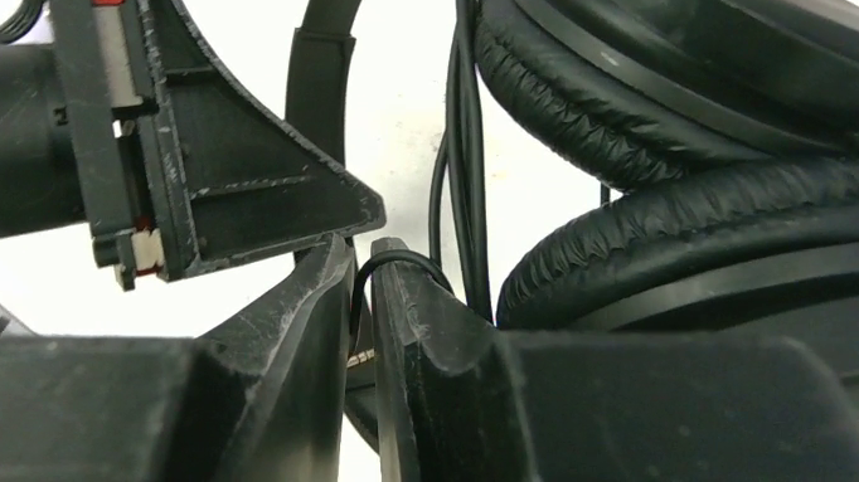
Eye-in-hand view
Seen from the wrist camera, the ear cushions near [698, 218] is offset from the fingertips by 5 cm right.
